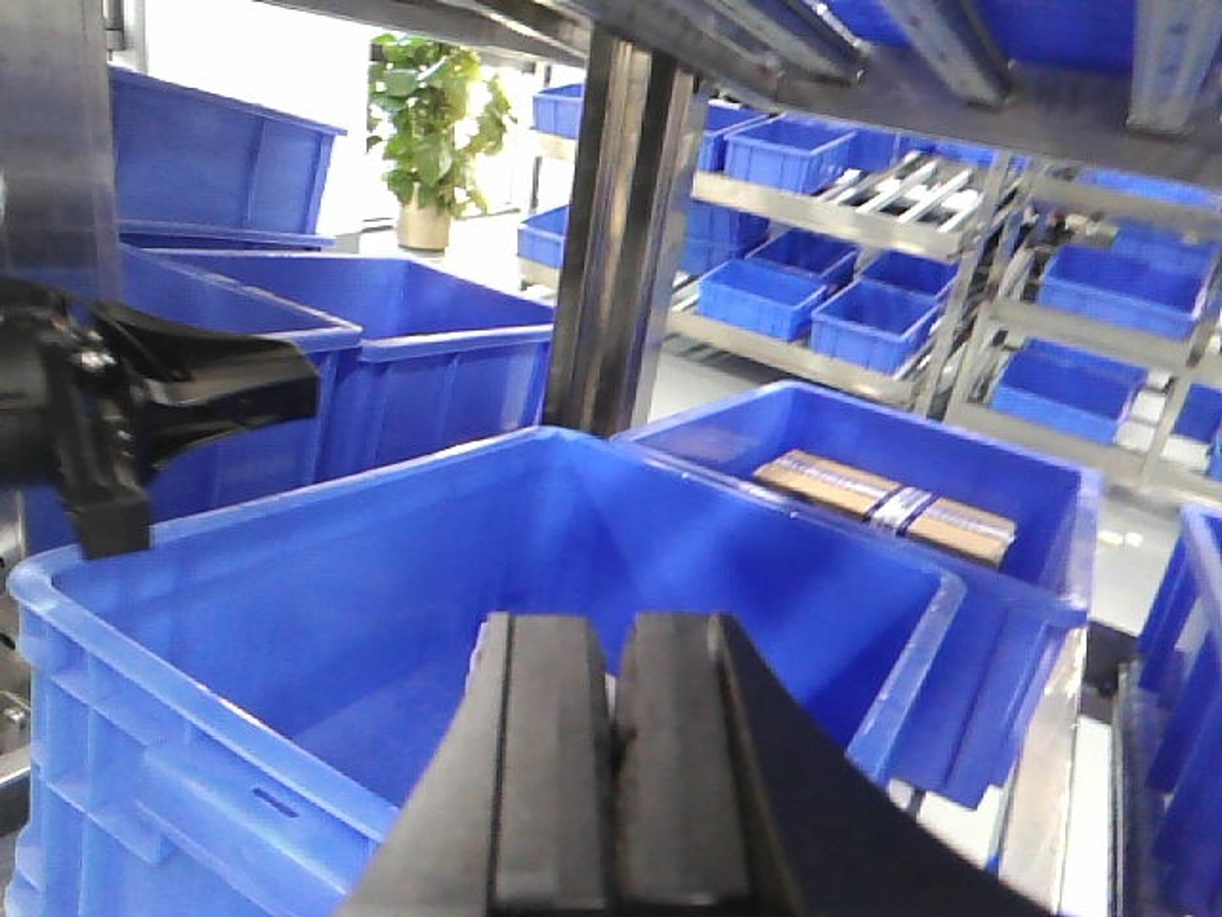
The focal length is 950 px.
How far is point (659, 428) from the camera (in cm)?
81.9
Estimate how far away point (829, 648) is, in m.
0.651
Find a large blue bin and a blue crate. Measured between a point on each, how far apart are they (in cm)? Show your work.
Large blue bin: at (210, 167), depth ≈ 118.9 cm
Blue crate: at (249, 682), depth ≈ 50.4 cm
Difference in the image plane ≈ 55.0 cm
Depth difference = 118.9 − 50.4 = 68.5 cm
Straight-line distance = √(difference in the image plane² + depth difference²) = √(55.0² + 68.5²) = 87.8 cm
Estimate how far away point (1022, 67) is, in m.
0.865
